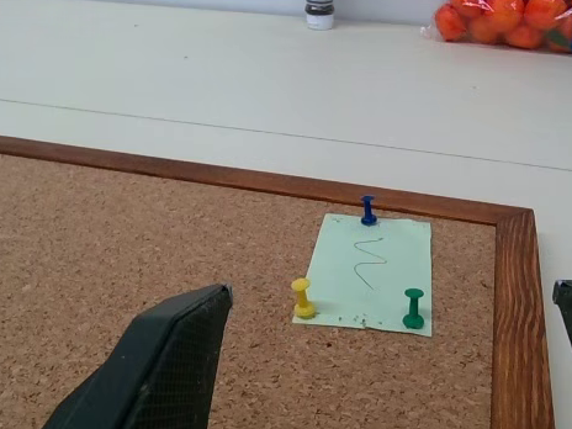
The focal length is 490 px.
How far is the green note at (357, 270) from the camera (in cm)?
20.1
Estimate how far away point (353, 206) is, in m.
0.244
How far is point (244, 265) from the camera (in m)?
0.202
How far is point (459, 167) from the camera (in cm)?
30.5
